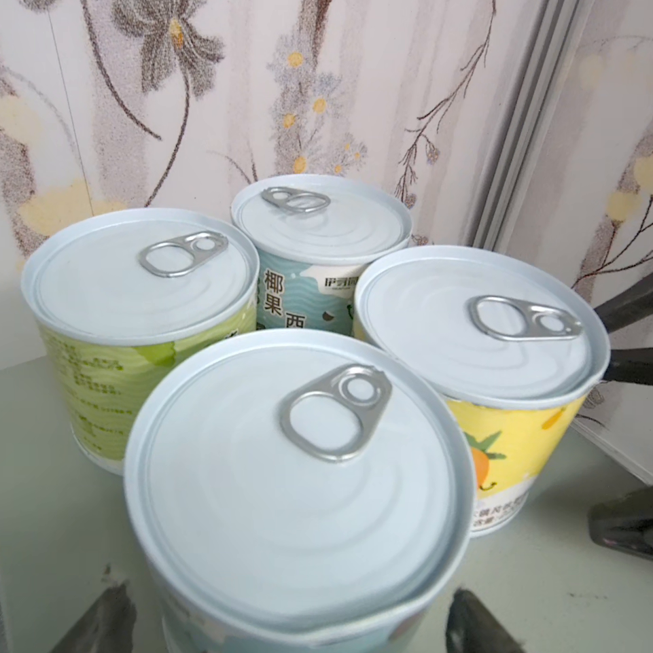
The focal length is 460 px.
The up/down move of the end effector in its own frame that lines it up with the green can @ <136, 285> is 3.8cm up.
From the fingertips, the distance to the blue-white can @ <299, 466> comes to 2.7cm.
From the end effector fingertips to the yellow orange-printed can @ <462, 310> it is 9.7cm.
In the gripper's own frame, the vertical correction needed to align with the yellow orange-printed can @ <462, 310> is 3.2cm up.
